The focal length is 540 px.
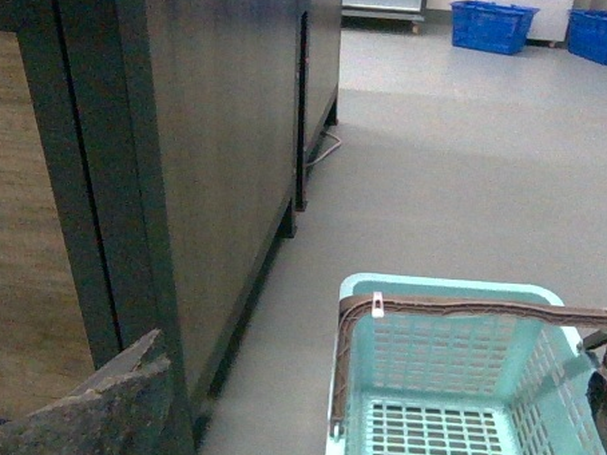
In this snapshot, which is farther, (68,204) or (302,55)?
(302,55)

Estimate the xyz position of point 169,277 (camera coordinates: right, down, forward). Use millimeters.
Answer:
(-116, 44, 474)

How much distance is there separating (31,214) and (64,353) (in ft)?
0.517

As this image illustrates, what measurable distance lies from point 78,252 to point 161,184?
0.300ft

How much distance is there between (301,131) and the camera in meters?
1.127

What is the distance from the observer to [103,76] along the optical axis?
0.366m

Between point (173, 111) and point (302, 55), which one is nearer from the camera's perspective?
point (173, 111)

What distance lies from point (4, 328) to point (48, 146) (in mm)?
228

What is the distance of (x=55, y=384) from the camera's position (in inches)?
22.35

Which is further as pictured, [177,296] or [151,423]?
[177,296]

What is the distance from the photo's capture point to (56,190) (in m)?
0.426

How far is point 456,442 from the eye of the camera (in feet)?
2.326

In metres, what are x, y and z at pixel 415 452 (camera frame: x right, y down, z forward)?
(0.150, 0.302, 0.698)

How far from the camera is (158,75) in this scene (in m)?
0.424

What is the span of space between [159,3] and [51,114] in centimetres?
11.7

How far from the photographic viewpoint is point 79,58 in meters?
0.363

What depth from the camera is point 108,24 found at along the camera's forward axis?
1.139 feet
